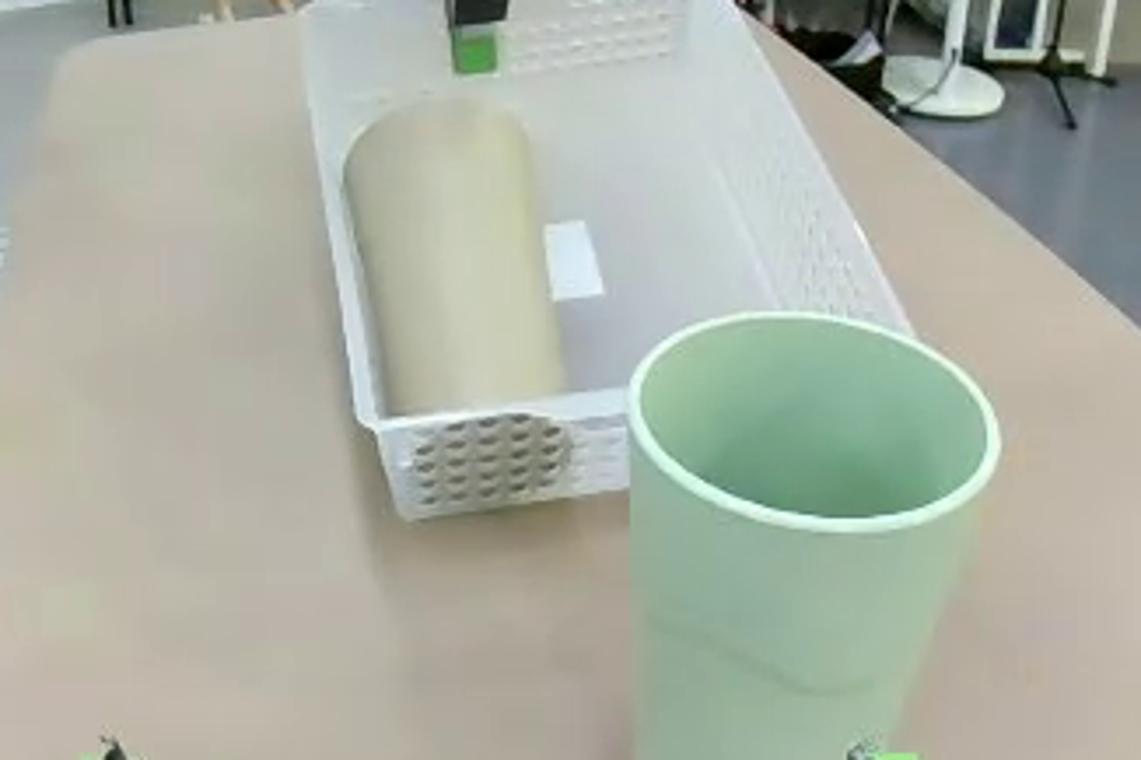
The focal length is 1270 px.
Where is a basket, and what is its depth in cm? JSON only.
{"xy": [642, 89], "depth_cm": 66.2}
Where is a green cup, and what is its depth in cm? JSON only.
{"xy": [813, 457], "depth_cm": 34.1}
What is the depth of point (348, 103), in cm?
62.9
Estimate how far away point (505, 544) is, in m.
0.493
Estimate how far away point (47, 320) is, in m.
0.643
